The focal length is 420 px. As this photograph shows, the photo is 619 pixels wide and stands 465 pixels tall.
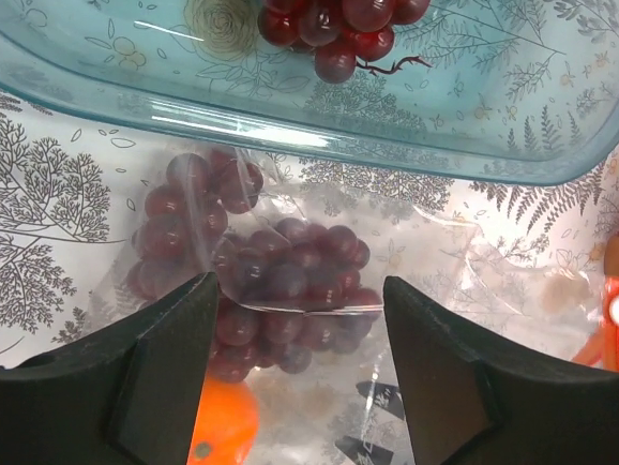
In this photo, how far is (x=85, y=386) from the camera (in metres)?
0.060

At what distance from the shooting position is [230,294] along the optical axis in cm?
20.5

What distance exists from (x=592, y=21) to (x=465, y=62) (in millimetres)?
128

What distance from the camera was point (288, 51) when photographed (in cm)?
23.2

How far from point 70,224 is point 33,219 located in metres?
0.016

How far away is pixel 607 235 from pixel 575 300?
6.9cm

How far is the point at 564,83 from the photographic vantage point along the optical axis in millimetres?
325

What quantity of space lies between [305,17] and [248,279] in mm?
122

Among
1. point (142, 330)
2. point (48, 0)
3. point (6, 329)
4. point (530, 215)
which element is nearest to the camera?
point (142, 330)

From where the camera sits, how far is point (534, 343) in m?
0.397

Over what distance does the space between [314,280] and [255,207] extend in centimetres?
5.9

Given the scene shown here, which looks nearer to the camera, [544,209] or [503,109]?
[503,109]

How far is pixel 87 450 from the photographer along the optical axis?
0.063 metres

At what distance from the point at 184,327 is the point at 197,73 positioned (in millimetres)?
153

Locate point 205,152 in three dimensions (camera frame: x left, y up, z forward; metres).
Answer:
(0.056, 0.043, 0.225)

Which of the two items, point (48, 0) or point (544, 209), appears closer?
point (48, 0)

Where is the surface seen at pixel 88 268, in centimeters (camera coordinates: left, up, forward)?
(11.7, -1.9, 21.8)

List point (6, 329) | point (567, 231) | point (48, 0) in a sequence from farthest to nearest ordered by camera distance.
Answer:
point (567, 231) > point (6, 329) > point (48, 0)

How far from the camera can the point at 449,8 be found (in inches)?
10.50

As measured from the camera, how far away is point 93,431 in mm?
62

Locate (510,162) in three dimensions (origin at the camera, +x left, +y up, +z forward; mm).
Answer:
(-105, 37, 219)

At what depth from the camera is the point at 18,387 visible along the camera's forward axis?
46 millimetres

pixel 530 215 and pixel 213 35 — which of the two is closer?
pixel 213 35
